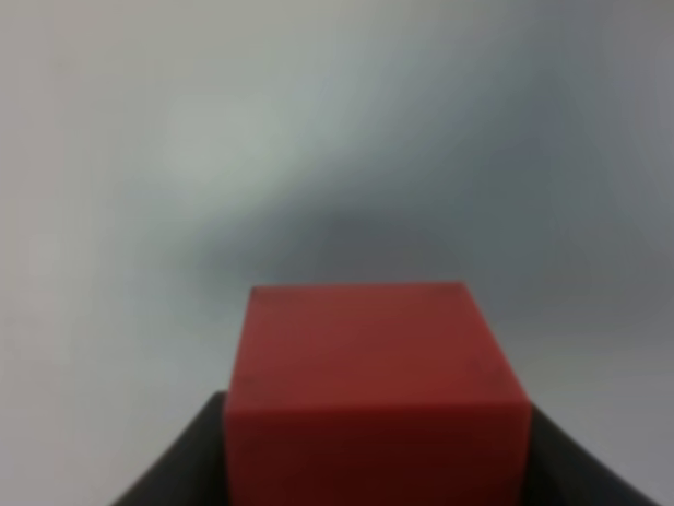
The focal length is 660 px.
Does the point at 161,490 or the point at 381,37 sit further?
the point at 381,37

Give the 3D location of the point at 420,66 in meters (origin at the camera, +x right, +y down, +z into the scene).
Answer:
(0.020, -0.046, 0.163)

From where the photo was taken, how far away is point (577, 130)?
0.17 metres

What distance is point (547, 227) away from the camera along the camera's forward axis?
172mm

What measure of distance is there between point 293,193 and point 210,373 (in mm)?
56

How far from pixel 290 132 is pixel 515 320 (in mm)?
77

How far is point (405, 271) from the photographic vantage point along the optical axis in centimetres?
17.6

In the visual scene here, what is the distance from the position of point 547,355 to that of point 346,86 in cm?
8.9

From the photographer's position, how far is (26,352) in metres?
0.19

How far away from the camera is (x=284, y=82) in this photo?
0.17 m

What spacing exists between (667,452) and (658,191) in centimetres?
9.6

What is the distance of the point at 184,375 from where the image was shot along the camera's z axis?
186mm

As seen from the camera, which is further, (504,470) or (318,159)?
(318,159)

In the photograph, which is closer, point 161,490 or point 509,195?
point 161,490

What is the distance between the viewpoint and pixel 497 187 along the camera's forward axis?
17.0 centimetres

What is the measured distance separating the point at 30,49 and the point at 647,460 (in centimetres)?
16.0

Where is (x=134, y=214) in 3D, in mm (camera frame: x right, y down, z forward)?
(-53, -10, 175)

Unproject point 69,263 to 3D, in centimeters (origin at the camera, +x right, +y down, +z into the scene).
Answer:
(-7.2, 0.3, 18.0)

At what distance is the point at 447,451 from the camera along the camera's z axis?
4.14 inches

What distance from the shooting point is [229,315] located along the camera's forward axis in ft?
0.59
